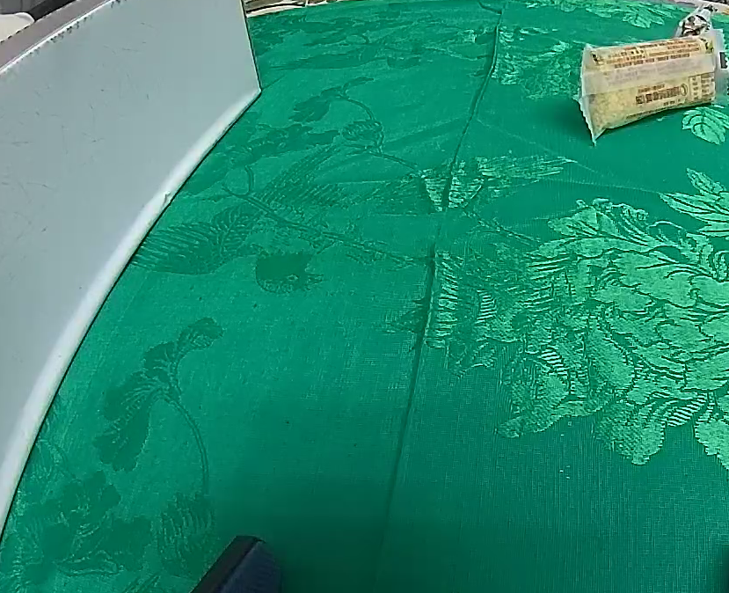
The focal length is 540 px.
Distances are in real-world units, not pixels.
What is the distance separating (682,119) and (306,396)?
0.220 metres

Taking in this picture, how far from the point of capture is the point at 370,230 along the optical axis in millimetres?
194

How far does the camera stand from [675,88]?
21.7 centimetres

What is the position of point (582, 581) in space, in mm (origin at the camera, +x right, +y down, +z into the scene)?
(44, 59, 95)

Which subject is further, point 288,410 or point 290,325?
point 290,325

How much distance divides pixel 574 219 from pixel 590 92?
0.231 ft

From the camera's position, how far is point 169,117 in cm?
23.9

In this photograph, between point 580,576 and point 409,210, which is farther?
point 409,210

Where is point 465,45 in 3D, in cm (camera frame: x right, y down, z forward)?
(5.7, -16.8, 32.9)

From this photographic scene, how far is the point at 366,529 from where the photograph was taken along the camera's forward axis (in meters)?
0.116

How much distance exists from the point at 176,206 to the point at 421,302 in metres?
0.138

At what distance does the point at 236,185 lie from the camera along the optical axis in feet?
0.789

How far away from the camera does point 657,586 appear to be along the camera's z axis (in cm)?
9.0

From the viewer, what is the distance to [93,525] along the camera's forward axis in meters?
0.132

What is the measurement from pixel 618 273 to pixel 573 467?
0.072 metres

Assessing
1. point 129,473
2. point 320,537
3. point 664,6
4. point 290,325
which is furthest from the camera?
point 664,6

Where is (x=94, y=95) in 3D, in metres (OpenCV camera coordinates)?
(-0.111, -0.082, 0.187)

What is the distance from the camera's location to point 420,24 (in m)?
0.379

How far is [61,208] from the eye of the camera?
0.179 meters

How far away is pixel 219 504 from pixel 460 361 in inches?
2.94

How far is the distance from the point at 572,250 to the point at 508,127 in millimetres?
91

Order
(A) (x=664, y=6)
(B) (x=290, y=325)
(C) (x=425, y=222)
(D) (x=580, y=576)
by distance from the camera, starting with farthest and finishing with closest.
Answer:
(A) (x=664, y=6) > (C) (x=425, y=222) > (B) (x=290, y=325) > (D) (x=580, y=576)
